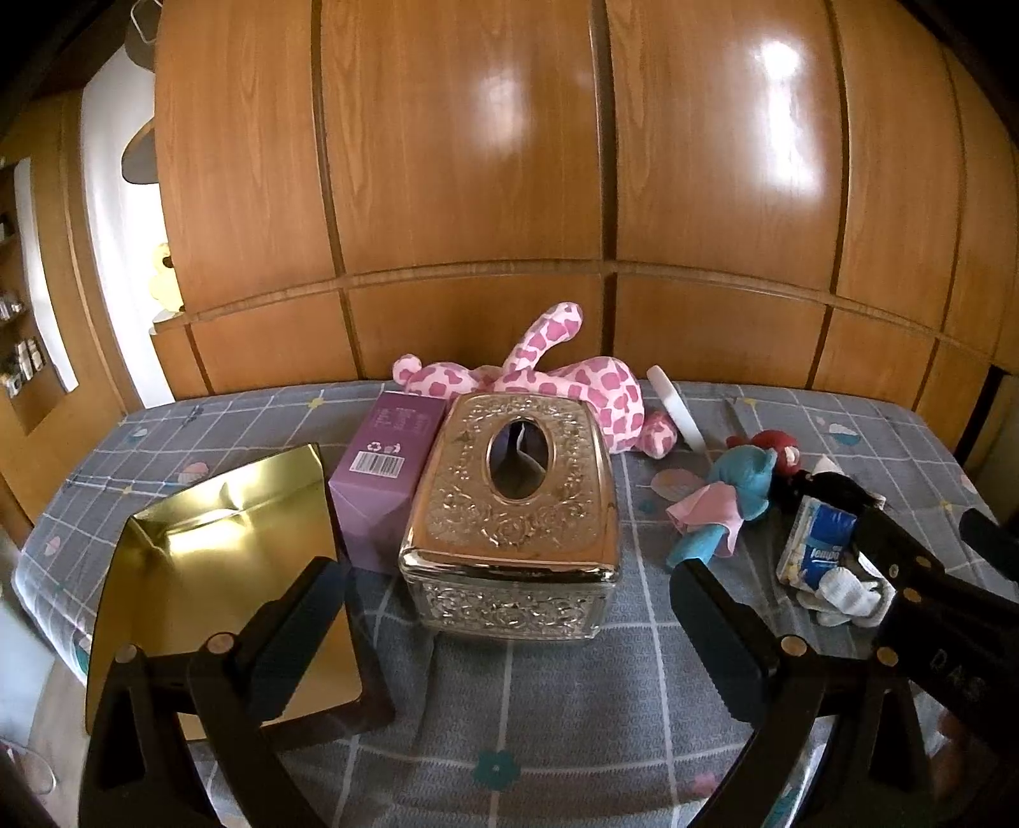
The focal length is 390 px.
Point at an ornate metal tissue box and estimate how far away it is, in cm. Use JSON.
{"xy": [516, 503], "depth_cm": 21.4}
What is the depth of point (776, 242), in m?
0.411
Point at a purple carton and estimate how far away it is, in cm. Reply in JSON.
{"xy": [385, 471], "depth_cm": 25.1}
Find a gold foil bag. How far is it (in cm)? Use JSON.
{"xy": [223, 573], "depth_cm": 29.0}
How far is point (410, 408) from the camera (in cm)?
31.0
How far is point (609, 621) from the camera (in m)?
0.257
